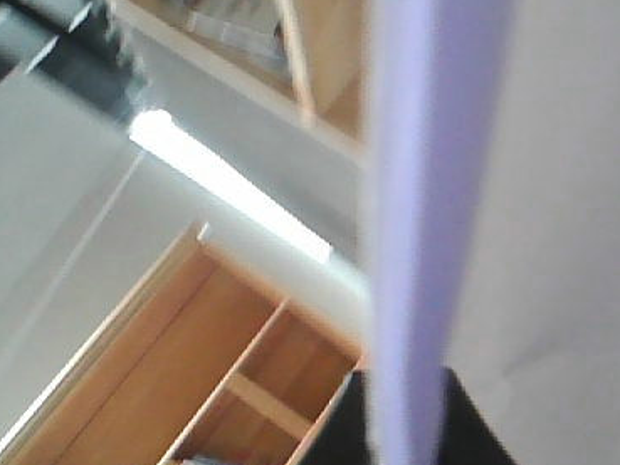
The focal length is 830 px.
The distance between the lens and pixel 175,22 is 112.3 cm.
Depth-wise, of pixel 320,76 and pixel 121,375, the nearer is pixel 320,76.
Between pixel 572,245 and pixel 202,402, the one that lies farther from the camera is pixel 202,402.
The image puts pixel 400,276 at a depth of 8.9 cm.
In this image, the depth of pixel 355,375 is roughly 11.6 cm.
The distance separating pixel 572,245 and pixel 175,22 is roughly 73.6 cm.
